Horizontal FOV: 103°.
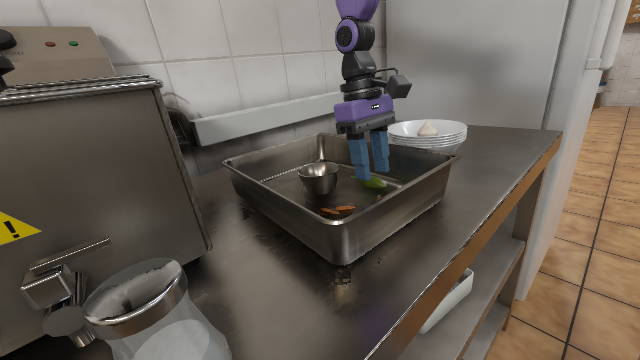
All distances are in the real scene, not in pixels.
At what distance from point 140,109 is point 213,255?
20.4 centimetres

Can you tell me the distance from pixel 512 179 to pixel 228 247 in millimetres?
490

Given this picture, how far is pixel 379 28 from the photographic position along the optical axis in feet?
3.295

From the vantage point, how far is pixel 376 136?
0.458 m

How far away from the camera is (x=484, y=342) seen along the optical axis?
2.631 feet

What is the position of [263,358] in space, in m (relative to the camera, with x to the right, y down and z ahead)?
(-0.047, 0.150, 0.217)

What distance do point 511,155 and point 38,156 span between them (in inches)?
28.83

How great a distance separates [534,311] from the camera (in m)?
1.001

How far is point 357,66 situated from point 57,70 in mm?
454

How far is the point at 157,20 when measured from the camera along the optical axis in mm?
550

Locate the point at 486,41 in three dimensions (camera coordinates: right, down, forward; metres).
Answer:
(0.505, -0.420, 0.783)

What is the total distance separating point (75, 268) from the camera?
24.1 centimetres

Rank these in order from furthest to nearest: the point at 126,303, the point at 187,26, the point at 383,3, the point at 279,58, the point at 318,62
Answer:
the point at 383,3 > the point at 318,62 > the point at 279,58 > the point at 187,26 > the point at 126,303

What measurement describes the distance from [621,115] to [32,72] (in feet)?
16.838

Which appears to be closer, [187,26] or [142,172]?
[142,172]

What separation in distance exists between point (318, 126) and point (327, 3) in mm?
384

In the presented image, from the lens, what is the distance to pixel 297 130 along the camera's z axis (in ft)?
2.802

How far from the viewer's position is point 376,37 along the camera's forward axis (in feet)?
3.295

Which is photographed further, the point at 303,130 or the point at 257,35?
the point at 303,130

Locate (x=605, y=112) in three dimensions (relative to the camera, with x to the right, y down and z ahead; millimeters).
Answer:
(3817, -902, 3453)

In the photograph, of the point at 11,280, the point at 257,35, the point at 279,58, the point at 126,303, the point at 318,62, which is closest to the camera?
the point at 126,303

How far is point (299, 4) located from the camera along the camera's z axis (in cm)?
75.8
